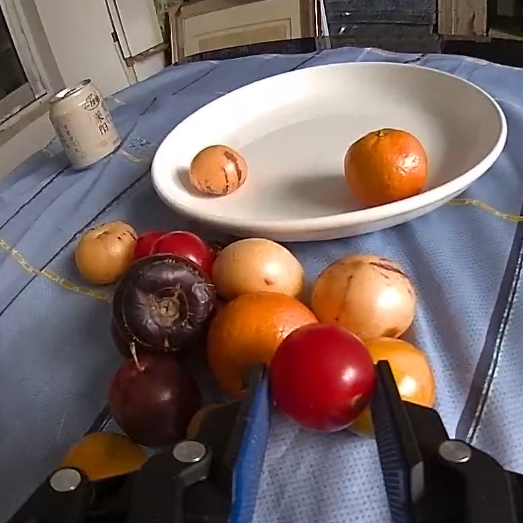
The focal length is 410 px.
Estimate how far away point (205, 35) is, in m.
1.36
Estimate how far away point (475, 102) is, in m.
0.28
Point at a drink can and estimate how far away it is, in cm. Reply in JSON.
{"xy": [84, 125], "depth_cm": 36.5}
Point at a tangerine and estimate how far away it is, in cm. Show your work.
Location: (385, 166)
Edges: (344, 177), (427, 154)
Size in pixels = sqrt((427 - 344)**2 + (177 - 154)**2) = 86 px
True size ~ 4.9 cm
Depth = focal length * true size / size in pixels = 410 * 4.9 / 86 = 23.4 cm
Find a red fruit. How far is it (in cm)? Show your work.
Location: (323, 385)
Edges: (272, 356), (370, 398)
Size in pixels = sqrt((370 - 272)**2 + (398 - 356)**2) = 107 px
True size ~ 3.0 cm
Depth = focal length * true size / size in pixels = 410 * 3.0 / 107 = 11.5 cm
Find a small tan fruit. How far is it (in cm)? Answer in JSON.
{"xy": [218, 169], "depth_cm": 26.3}
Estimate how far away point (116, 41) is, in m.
1.26
